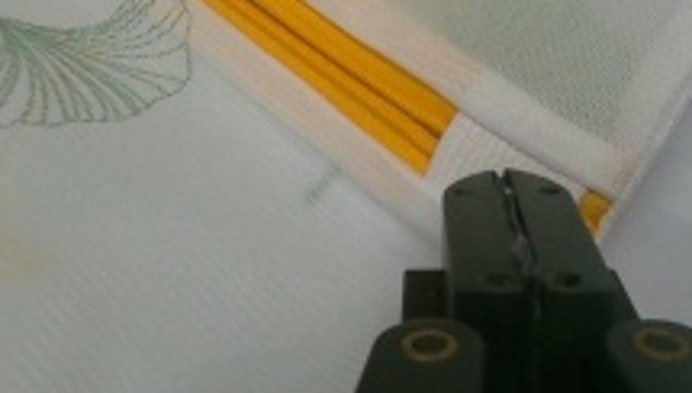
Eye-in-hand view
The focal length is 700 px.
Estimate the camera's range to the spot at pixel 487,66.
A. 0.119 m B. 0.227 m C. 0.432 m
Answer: A
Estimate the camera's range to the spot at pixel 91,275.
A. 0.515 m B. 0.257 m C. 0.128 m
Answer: C
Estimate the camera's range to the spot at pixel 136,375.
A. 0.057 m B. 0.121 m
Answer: B
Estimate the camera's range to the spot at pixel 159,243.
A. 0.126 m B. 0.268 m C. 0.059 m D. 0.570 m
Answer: A
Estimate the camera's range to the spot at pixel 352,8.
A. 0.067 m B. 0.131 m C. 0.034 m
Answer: B
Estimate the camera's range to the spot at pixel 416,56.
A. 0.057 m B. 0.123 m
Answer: B
